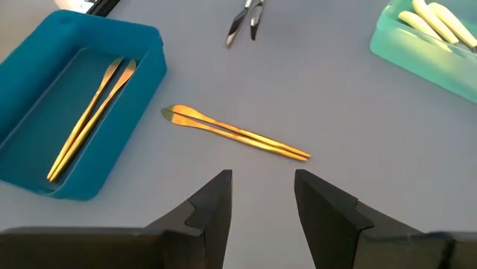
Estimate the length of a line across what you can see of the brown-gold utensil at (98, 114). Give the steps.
Physical span ≈ 21.1 cm
Edge pixels: (51, 181), (135, 62)
Span in pixels = √((135 - 51)² + (181 - 62)²) = 146 px
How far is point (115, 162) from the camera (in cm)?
32.2
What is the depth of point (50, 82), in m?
0.379
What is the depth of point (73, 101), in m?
0.367
